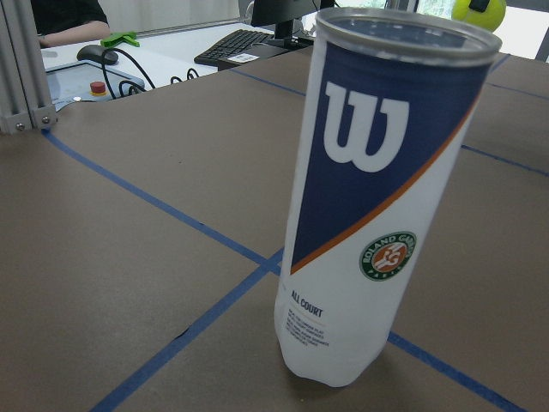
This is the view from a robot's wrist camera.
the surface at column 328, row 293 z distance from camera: 21 centimeters
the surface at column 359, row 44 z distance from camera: 14 centimeters
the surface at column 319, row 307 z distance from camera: 21 centimeters
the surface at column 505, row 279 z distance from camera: 36 centimeters
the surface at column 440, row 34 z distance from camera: 19 centimeters
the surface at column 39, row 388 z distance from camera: 24 centimeters
